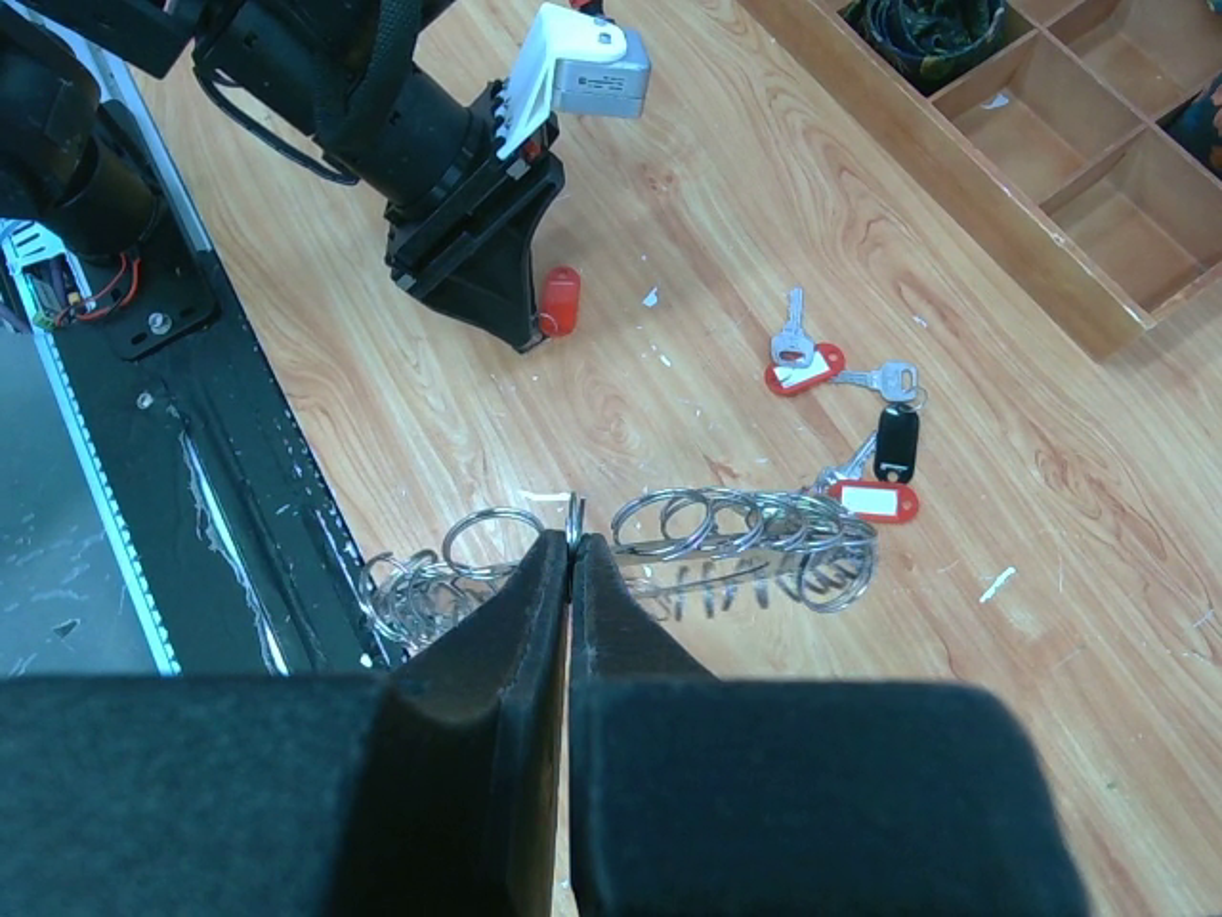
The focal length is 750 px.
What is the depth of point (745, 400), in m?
0.435
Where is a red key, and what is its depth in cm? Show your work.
Location: (783, 381)
Edge pixels: (767, 387), (840, 353)
Size in the image = √((840 − 767)² + (387 − 353)²) = 81 px
Physical size ≈ 4.8 cm
Depth = focal length × physical size ÷ size in the image = 750 × 4.8 ÷ 81 = 44.4 cm
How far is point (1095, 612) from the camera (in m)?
0.388
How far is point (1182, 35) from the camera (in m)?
0.444
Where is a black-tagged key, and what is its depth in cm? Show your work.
Location: (902, 421)
Edge pixels: (892, 482), (901, 404)
Size in the image = √((901 − 892)² + (482 − 404)²) = 79 px
Physical size ≈ 4.5 cm
Depth = focal length × physical size ÷ size in the image = 750 × 4.5 ÷ 79 = 42.7 cm
